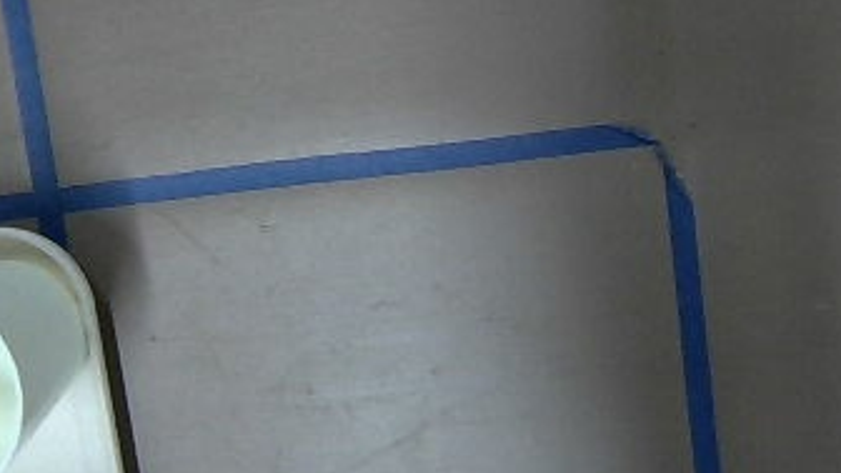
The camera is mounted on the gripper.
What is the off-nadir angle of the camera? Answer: Approx. 13°.
